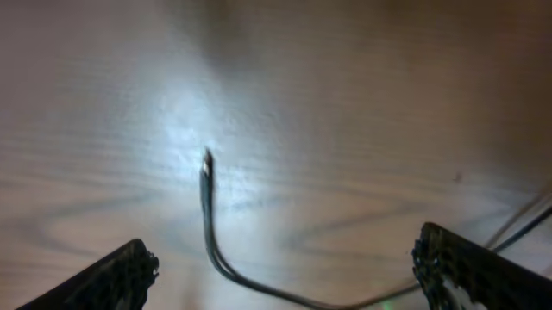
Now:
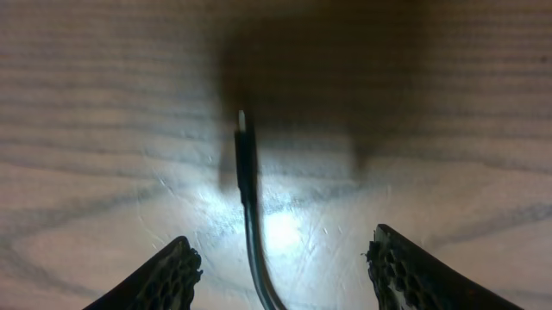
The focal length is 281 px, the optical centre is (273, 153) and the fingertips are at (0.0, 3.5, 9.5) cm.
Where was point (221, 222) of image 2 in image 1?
[190, 214]
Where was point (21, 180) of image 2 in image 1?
[45, 187]
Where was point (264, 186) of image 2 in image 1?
[218, 197]
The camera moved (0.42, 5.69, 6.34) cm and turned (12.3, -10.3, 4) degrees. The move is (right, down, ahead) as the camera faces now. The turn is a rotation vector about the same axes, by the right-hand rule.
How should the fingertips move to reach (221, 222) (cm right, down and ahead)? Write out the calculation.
Same point in image 1: (190, 214)
Lens distortion: small
Corrected for the turn = (190, 214) rotated by (-12.3, 10.3, -4) degrees = (245, 282)
Parallax in y = 282 - 222 = 60 px
Pixels from centre = 282 - 153 = 129 px
Depth = (focal length * move down - pixels from centre * move ahead) / parallax = (281 * 5.69 - 129 * 6.34) / 60 = (1598.89 - 817.86) / 60 = 781.03 / 60 = 13.0 cm
Right of the camera = (x - centre x) * depth / focal length = (221 - 273) * 13.0 / 281 = -2.4 cm
Down from the camera = (y - centre y) * depth / focal length = (222 - 153) * 13.0 / 281 = 3.2 cm
Offset = (right, down, depth) - fingertips = (-2.4, 3.2, 13.0) - (0.0, 3.5, 9.5) = (-2.4, -0.3, 3.5) cm
Between the fingers? no
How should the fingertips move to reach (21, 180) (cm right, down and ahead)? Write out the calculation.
Same point in image 1: (45, 187)
Lens distortion: small
Corrected for the turn = (45, 187) rotated by (-12.3, 10.3, -4) degrees = (114, 256)
Parallax in x = 114 - 21 = 93 px
Pixels from centre = 114 - 273 = -159 px
Depth = (focal length * move right - pixels from centre * move ahead) / parallax = (281 * 0.42 - (-159) * 6.34) / 93 = (118.02 - (-1008.06)) / 93 = 1126.08 / 93 = 12.1 cm
Right of the camera ≈ -11.0 cm
Down from the camera ≈ 1.2 cm
Offset = (right, down, depth) - fingertips = (-11.0, 1.2, 12.1) - (0.0, 3.5, 9.5) = (-11.0, -2.3, 2.6) cm
Between the fingers? no
